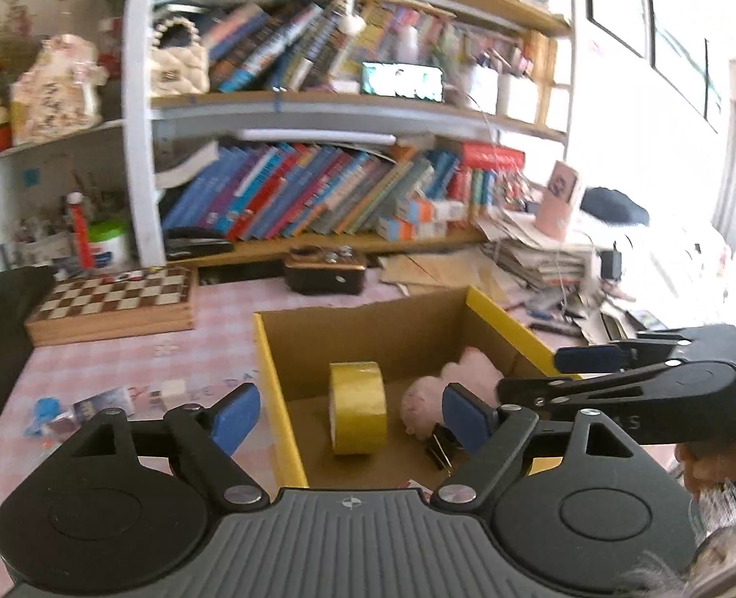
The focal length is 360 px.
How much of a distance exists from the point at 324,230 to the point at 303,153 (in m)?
0.17

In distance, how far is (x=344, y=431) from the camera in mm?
280

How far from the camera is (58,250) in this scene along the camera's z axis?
0.57 meters

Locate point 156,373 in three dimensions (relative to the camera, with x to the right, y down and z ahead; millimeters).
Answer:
(-256, 91, 384)

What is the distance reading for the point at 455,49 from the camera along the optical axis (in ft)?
1.93

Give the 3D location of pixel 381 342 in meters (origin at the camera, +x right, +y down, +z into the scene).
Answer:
(0.014, 0.044, 0.373)

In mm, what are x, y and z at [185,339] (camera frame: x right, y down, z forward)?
(-247, 56, 452)

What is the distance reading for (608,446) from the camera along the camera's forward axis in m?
0.07

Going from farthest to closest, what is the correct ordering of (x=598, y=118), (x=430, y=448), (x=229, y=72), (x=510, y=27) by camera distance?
(x=598, y=118), (x=510, y=27), (x=229, y=72), (x=430, y=448)

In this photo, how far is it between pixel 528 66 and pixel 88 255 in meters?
0.98

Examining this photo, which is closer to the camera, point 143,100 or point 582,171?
point 143,100

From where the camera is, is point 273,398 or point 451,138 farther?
point 451,138

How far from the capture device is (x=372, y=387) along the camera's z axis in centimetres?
29.5

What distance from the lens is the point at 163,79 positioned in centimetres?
42.6

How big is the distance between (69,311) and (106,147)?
0.46 m

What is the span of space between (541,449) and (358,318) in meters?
0.27

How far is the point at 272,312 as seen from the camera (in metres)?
0.31

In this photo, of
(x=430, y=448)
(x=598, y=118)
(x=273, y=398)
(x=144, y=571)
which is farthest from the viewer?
(x=598, y=118)

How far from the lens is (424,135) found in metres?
0.78

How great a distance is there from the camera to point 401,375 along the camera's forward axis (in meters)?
0.41

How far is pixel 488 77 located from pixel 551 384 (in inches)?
26.27

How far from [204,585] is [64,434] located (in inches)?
13.35
